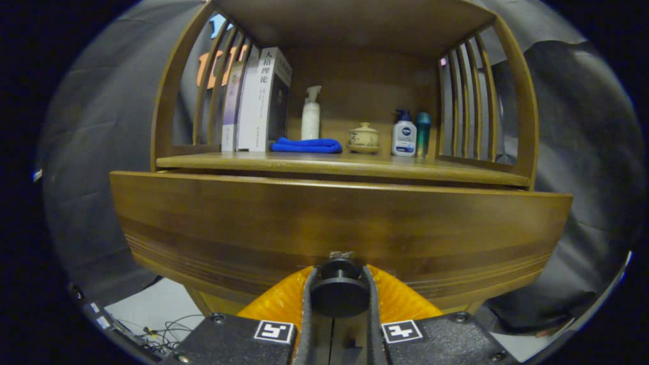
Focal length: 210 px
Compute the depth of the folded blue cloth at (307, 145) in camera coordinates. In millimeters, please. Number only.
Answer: 423
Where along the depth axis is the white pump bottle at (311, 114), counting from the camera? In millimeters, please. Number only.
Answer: 504
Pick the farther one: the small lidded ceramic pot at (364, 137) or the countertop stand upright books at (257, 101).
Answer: small lidded ceramic pot
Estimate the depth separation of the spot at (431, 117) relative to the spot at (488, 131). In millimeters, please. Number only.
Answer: 233
